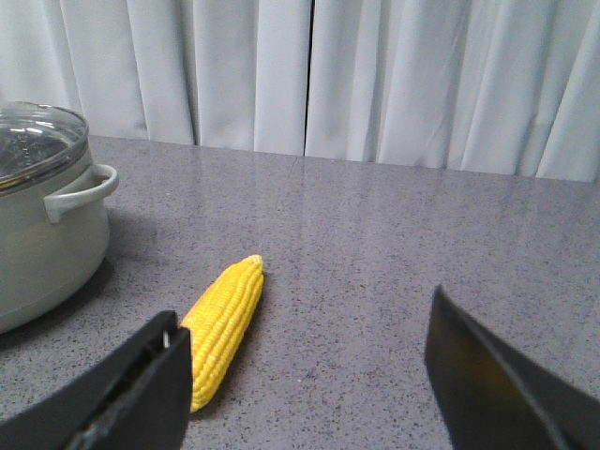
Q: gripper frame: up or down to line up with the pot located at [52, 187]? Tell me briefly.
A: It's down in the gripper's frame.
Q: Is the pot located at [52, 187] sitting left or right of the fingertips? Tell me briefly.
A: The pot lies to the gripper's left.
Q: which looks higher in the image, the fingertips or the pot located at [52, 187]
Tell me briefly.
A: In the image, the pot located at [52, 187] appears higher than the fingertips.
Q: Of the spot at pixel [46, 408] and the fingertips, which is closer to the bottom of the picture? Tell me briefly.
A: The spot at pixel [46, 408] is closer to the bottom edge than the fingertips.
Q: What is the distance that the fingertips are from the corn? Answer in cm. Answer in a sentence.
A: From the end effector fingertips to the corn it is 26 cm.
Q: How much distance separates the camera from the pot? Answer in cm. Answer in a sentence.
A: The camera sees the pot at a depth of 37 cm.
